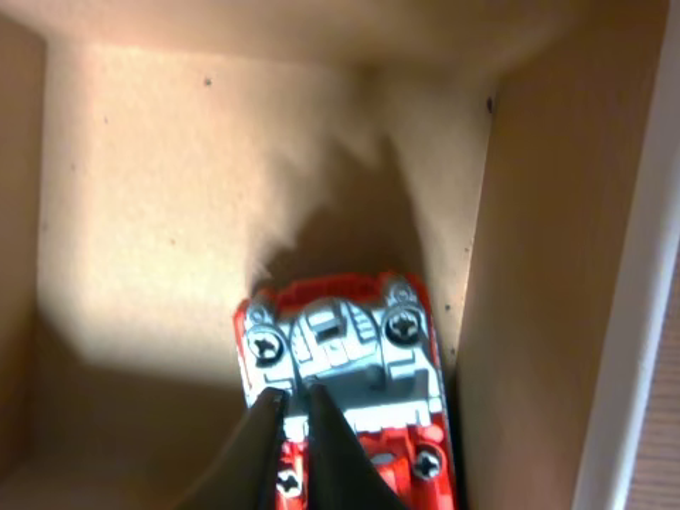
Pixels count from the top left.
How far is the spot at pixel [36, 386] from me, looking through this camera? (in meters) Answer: Roughly 0.187 m from the viewpoint.
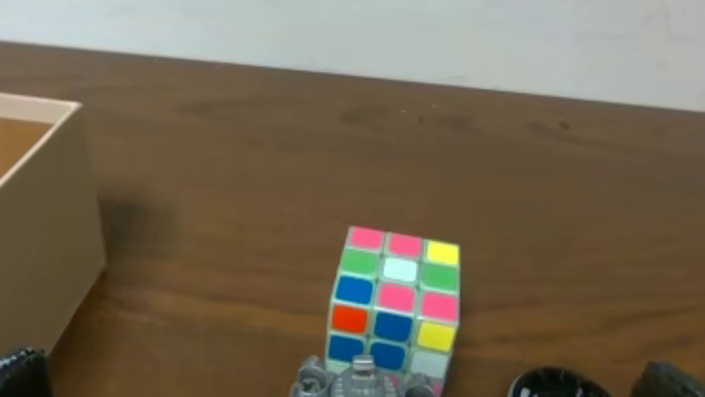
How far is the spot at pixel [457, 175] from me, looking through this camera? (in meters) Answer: Roughly 0.470 m from the viewpoint.
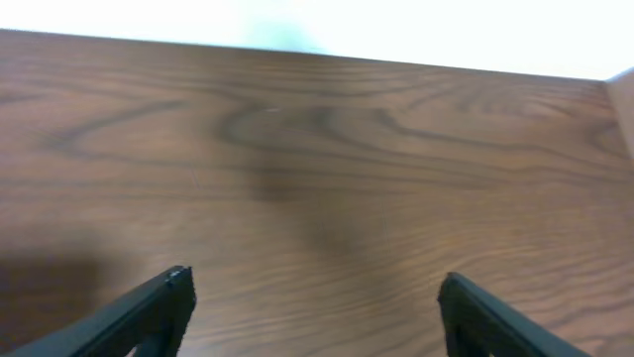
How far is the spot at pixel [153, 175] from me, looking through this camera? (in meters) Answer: Roughly 0.273 m from the viewpoint.
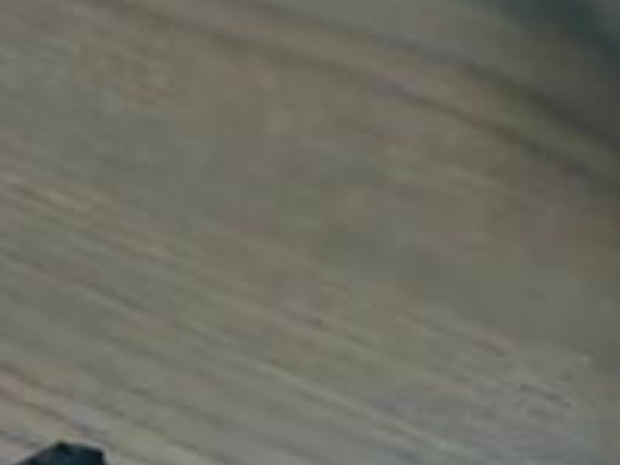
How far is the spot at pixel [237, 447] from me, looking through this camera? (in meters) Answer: Roughly 0.307 m from the viewpoint.
